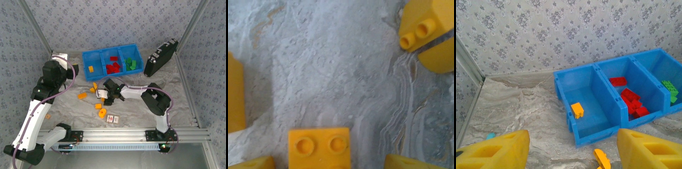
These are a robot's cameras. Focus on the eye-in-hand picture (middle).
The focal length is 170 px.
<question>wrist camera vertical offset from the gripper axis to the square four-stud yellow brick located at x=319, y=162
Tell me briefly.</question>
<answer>Approximately 0.009 metres up.</answer>
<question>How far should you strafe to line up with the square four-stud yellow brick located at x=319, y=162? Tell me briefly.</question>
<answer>Maybe 0.005 metres to the left.</answer>
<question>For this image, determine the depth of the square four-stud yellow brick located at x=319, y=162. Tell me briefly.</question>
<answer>About 0.082 metres from the camera.</answer>
